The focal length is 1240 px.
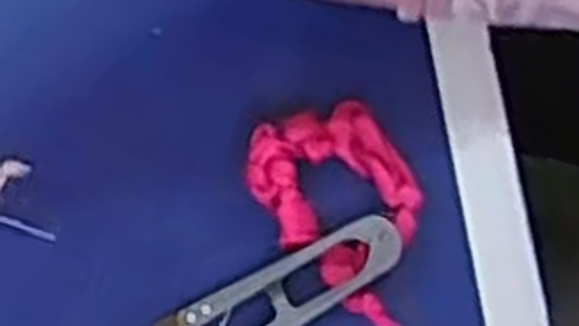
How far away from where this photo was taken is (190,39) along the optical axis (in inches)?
15.83

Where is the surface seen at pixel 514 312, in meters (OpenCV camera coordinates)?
(0.069, 0.046, 0.376)

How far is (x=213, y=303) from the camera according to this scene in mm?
378

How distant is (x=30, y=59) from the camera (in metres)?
0.411

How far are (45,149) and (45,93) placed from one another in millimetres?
20

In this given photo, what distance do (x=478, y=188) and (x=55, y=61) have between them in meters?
0.143

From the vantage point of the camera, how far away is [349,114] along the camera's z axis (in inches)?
15.09

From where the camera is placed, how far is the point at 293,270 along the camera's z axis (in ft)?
1.241

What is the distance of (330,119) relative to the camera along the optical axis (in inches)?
15.19

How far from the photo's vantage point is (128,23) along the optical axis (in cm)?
40.9

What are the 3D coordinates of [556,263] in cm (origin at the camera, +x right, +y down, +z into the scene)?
(19.6, 7.3, 90.1)

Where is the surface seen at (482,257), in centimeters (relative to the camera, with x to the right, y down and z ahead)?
(5.9, 2.9, 38.0)

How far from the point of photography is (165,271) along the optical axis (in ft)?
1.260

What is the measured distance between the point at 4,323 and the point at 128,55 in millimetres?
93

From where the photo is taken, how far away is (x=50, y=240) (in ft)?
1.279

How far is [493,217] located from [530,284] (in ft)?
0.078

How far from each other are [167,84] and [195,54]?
0.043 feet

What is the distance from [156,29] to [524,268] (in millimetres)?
140
